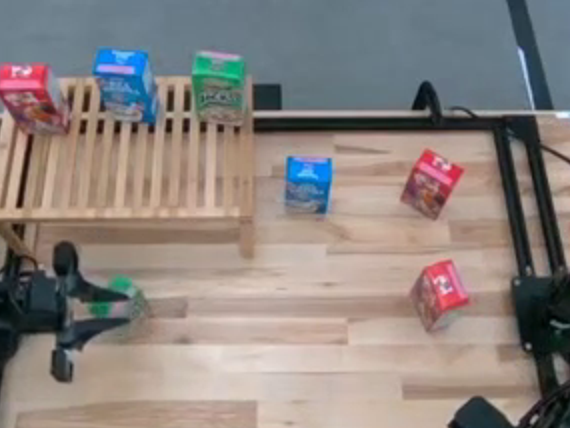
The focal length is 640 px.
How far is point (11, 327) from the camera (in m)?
0.83
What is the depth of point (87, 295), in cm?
86.6
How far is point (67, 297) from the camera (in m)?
0.86
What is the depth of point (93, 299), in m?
0.88
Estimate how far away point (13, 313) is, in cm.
82.5
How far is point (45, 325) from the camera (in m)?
0.82
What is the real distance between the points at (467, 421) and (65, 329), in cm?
50.9
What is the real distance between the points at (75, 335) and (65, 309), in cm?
5.4
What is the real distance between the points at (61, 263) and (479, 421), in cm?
56.0
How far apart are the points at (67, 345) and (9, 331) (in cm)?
7.8
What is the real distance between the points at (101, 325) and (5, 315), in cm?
12.2
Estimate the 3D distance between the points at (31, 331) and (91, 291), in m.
0.09
